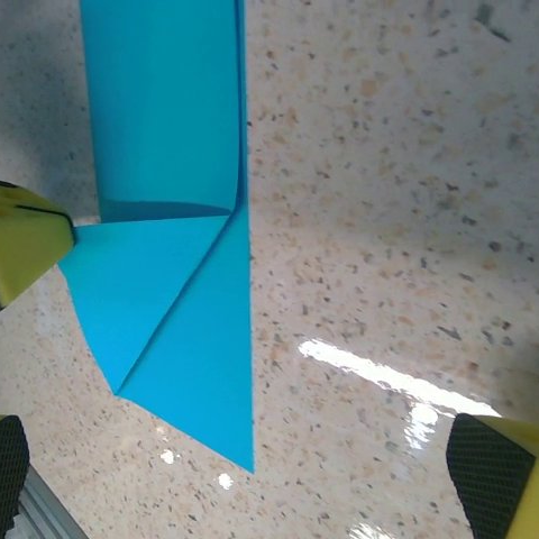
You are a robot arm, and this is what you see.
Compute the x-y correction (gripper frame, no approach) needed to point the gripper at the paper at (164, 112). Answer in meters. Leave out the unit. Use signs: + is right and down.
(-0.027, -0.054)
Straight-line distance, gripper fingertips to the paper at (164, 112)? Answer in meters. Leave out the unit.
0.122
